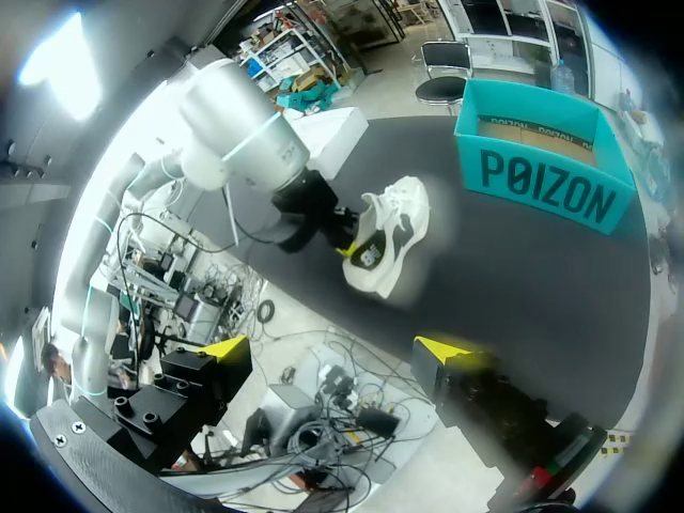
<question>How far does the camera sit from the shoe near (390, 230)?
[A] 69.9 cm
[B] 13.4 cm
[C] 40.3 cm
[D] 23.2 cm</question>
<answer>C</answer>
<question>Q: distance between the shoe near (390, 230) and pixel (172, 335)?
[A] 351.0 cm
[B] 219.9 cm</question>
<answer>A</answer>
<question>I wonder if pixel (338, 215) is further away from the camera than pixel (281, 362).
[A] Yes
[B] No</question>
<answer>B</answer>
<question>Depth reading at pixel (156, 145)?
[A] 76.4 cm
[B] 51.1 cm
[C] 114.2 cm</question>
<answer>C</answer>
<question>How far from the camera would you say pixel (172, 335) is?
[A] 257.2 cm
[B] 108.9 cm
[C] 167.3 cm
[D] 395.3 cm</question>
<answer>A</answer>
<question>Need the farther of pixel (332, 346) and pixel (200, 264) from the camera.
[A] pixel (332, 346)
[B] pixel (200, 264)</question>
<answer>B</answer>
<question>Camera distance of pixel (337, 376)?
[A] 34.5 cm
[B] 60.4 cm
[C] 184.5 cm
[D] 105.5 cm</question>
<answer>D</answer>
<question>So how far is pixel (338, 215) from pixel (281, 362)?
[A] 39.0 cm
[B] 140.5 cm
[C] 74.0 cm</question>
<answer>B</answer>
